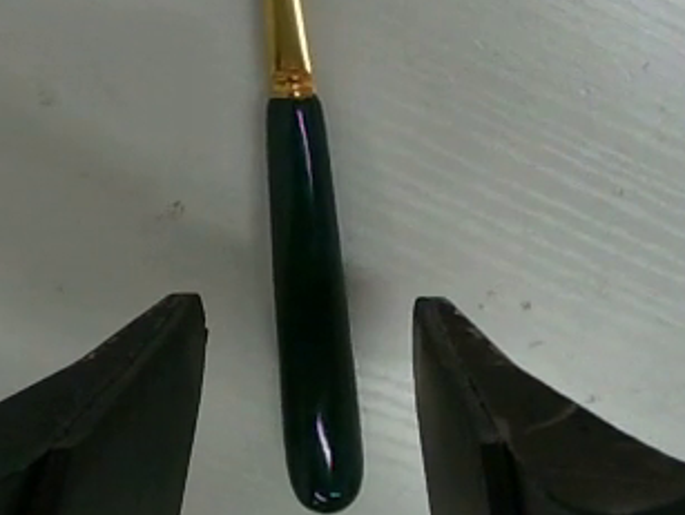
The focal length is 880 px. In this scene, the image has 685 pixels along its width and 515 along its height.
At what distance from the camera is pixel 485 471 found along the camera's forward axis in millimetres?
80

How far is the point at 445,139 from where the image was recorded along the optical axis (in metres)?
0.162

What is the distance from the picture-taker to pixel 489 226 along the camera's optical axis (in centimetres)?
16.7

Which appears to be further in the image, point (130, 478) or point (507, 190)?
point (507, 190)

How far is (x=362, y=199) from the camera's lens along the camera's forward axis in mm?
165

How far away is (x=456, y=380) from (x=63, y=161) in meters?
0.093

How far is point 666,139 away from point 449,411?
0.086 m

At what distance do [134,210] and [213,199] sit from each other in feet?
0.049

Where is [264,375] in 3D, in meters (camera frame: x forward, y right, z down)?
(0.175, -0.015, 0.023)

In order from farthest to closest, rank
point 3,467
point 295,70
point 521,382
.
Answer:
1. point 295,70
2. point 521,382
3. point 3,467

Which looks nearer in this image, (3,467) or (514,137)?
(3,467)

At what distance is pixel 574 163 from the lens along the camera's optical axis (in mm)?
164

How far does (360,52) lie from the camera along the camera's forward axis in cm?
15.7

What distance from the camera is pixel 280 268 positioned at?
162 millimetres

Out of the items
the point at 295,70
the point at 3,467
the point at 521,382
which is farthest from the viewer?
the point at 295,70

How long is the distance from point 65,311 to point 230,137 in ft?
0.155

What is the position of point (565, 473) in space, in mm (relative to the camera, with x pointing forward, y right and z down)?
(75, 19, 19)

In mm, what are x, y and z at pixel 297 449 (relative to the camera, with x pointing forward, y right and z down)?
(171, -9, 37)

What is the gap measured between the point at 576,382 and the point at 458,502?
0.283 feet

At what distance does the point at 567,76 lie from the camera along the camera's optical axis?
15.9 centimetres

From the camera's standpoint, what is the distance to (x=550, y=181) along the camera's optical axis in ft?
0.542

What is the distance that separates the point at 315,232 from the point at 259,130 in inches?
0.85

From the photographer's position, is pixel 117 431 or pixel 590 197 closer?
pixel 117 431
